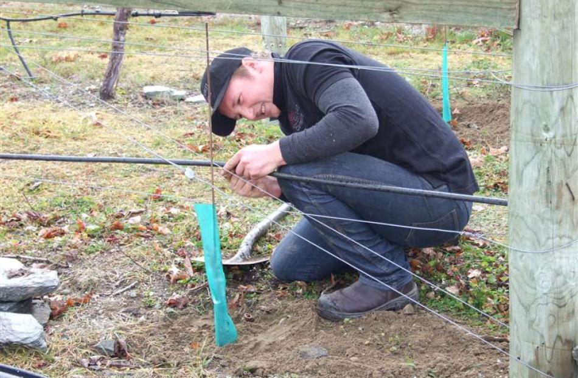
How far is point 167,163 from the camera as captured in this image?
329cm

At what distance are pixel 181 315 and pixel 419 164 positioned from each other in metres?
1.33

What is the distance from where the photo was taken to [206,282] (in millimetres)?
3873

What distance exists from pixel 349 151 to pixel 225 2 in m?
0.98

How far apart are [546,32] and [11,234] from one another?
3467 mm

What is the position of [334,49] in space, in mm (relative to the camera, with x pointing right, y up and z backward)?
(183, 562, -3068)

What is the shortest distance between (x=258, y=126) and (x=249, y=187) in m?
3.22

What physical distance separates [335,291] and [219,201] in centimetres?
155

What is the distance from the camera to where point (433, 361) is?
9.93 feet

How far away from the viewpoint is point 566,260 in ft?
8.07

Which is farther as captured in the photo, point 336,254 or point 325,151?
point 336,254

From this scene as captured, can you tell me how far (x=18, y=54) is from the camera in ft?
19.7

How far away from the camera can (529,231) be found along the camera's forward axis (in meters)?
2.45

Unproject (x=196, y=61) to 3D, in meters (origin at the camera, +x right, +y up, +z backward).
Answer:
(-1.11, 1.52, -9.12)

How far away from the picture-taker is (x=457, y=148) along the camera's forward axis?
3.31 metres

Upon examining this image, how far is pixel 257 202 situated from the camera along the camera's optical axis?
491 cm

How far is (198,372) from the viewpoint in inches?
122

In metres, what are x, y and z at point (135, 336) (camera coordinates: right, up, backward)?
(-0.68, -0.66, -3.39)

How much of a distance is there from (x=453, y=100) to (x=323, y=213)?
12.8 ft

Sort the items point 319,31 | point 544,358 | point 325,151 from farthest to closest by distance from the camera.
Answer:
1. point 319,31
2. point 325,151
3. point 544,358

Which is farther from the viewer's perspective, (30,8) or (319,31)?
(30,8)

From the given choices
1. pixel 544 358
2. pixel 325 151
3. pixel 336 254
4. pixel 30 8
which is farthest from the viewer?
pixel 30 8
